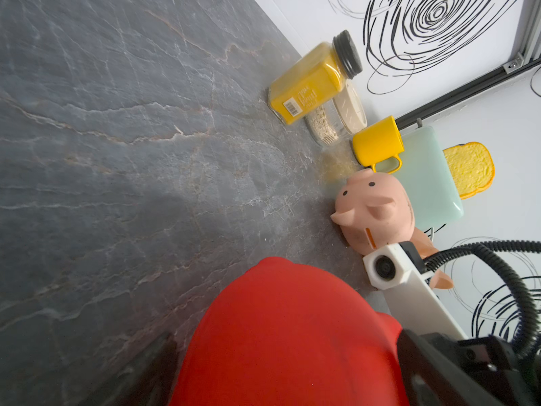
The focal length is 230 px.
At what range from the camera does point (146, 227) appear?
0.13 metres

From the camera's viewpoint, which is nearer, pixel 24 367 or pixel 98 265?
pixel 24 367

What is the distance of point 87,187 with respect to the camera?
11.8 centimetres

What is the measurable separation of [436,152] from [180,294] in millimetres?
571

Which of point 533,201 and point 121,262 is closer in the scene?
point 121,262

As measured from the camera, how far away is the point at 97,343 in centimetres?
10.4

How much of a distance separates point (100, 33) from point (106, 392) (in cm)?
17.8

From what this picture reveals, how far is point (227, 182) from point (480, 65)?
31.15 inches

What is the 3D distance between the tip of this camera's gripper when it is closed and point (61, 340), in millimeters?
90

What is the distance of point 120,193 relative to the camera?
0.13m

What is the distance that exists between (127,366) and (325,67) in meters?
0.26

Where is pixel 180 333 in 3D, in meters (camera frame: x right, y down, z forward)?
(-0.050, 0.068, 0.130)

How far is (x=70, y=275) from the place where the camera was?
104mm

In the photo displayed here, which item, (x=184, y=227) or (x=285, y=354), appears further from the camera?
(x=184, y=227)

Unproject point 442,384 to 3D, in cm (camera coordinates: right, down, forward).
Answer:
(5.1, 5.1, 6.4)

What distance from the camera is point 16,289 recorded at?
9.2 cm

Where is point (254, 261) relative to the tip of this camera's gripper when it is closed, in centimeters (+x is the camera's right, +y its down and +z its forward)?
(-1.9, -0.6, 9.4)

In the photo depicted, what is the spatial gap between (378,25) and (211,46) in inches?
16.11

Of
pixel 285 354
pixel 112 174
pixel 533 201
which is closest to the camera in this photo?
pixel 285 354

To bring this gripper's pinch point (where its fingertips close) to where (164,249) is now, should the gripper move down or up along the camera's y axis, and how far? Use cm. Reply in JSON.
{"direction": "up", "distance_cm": 2.6}

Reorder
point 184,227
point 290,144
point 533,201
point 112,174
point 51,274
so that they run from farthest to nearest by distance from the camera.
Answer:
point 533,201 > point 290,144 > point 184,227 > point 112,174 > point 51,274

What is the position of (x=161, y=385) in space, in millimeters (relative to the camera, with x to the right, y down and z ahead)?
(-39, 62, 85)

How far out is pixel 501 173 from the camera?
57.8cm

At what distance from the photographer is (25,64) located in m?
0.12

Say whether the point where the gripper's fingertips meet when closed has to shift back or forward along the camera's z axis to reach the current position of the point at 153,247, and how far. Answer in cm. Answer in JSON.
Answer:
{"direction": "forward", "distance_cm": 3.8}

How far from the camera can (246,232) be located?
191 millimetres
